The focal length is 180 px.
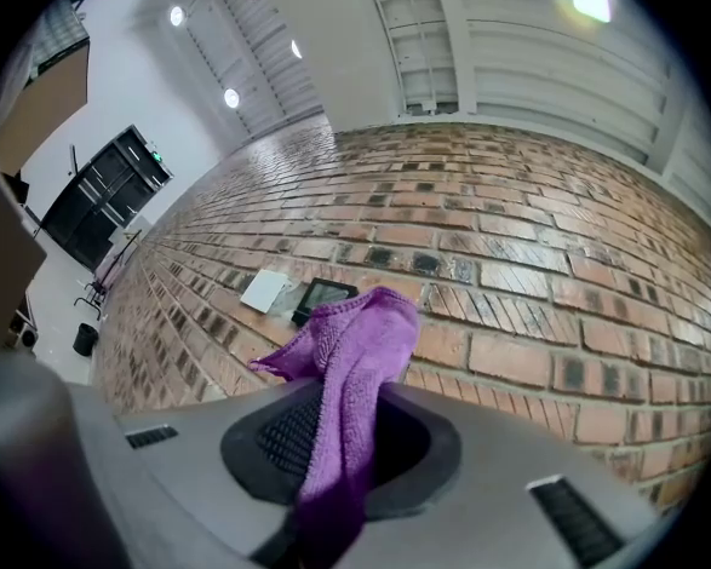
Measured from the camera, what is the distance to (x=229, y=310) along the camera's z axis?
36.1 cm

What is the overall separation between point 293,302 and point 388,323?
0.25 m

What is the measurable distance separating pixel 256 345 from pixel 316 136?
1.46 meters

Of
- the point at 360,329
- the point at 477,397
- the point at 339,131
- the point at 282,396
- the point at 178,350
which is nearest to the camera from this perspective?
the point at 282,396

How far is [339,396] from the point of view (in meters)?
0.08

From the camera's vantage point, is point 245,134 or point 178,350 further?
point 245,134

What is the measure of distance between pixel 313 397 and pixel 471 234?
0.35m

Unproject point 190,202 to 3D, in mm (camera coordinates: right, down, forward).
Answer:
(-1908, -972, 1569)

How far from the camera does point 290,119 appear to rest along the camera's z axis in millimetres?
3260

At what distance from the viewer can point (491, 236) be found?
28.2 centimetres

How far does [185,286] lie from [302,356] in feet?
2.26

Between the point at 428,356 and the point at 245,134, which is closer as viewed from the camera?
the point at 428,356

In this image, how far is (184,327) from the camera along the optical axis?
0.38m

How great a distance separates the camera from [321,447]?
0.07 metres

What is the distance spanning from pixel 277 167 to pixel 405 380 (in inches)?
45.41

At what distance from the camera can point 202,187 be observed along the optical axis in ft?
6.17

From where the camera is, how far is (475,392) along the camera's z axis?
0.571ft

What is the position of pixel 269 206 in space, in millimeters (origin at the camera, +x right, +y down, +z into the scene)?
(-312, -289, 601)

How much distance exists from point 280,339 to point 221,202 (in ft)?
3.68

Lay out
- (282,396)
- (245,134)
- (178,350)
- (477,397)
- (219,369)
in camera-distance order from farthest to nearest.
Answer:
(245,134)
(178,350)
(219,369)
(477,397)
(282,396)

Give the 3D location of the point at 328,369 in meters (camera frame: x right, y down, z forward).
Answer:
(-0.014, 0.046, 0.091)

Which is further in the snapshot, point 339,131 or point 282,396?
point 339,131

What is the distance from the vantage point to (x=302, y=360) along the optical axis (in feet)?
0.36
